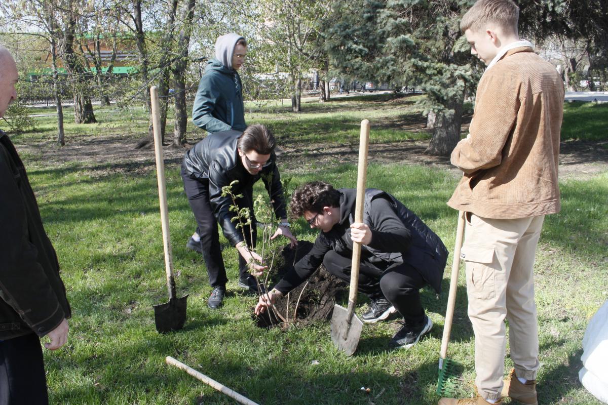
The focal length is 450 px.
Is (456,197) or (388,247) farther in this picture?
(388,247)

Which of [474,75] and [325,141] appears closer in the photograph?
[474,75]

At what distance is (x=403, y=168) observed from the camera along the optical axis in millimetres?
8031

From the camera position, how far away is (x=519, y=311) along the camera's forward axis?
2332 millimetres

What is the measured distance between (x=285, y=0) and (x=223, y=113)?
14.4 metres

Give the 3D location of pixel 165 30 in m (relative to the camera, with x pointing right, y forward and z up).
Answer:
(-2.77, 9.02, 3.45)

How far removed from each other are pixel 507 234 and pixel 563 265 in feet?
8.45

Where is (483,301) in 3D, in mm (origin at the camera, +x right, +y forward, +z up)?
(870, 2182, -482)

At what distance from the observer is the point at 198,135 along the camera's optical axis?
1270cm

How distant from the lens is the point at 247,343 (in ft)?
10.5

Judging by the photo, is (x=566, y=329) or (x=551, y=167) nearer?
(x=551, y=167)

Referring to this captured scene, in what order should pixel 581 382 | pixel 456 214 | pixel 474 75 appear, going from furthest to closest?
pixel 474 75 > pixel 456 214 > pixel 581 382

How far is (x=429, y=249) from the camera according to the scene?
3.08 meters

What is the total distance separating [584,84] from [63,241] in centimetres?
3592

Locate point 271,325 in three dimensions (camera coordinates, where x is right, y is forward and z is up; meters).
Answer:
(-0.25, 3.42, -0.93)

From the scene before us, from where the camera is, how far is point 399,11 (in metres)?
8.09

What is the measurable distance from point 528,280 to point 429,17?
6.85 metres

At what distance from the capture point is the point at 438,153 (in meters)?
9.83

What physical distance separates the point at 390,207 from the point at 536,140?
113cm

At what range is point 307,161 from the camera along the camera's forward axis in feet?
30.3

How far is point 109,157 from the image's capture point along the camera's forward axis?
33.7 ft

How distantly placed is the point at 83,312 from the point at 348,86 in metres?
8.27

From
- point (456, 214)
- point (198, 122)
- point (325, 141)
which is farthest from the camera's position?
point (325, 141)
